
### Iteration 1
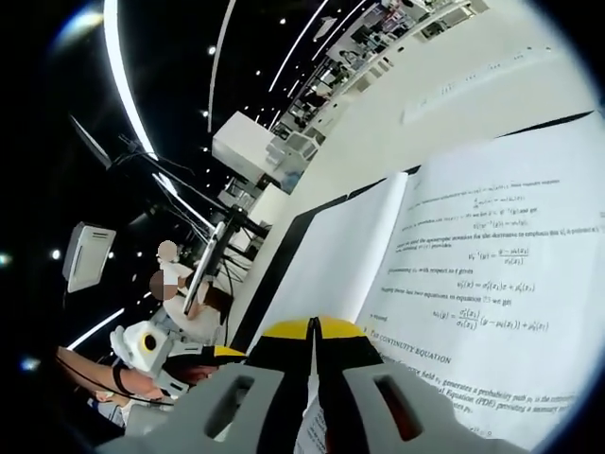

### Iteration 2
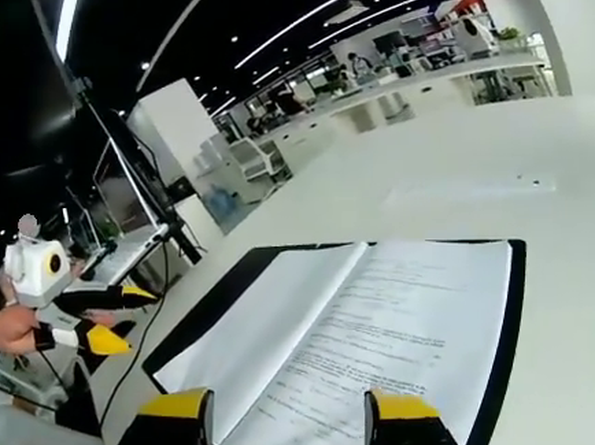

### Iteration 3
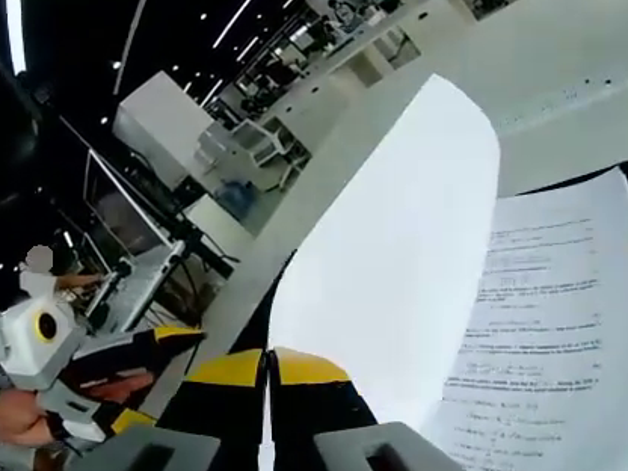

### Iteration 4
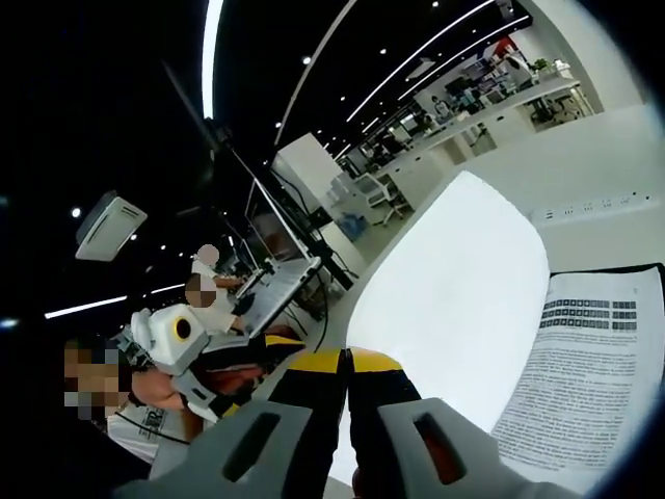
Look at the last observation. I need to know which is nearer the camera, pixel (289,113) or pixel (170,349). Pixel (170,349).
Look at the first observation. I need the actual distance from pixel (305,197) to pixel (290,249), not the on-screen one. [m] 0.156 m.
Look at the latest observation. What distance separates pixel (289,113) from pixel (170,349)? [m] 4.128 m.
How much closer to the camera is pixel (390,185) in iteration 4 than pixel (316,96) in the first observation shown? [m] 0.916 m.
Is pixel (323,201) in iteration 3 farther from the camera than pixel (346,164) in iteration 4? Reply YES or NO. NO.
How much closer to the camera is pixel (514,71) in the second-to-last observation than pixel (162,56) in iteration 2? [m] 3.135 m.
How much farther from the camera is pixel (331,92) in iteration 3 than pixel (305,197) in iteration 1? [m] 2.004 m.
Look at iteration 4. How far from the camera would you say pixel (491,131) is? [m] 1.492 m.
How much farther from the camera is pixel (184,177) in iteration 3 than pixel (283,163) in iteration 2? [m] 0.792 m.
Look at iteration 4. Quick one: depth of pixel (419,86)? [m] 4.104 m.
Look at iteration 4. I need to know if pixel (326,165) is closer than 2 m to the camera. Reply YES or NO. NO.
